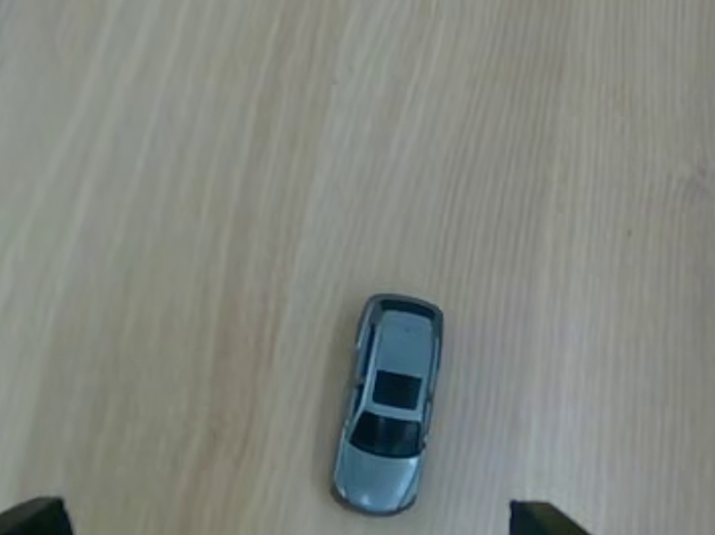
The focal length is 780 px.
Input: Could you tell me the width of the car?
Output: 0.024 m
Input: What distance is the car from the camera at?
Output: 0.235 m
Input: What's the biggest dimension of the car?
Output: 0.067 m
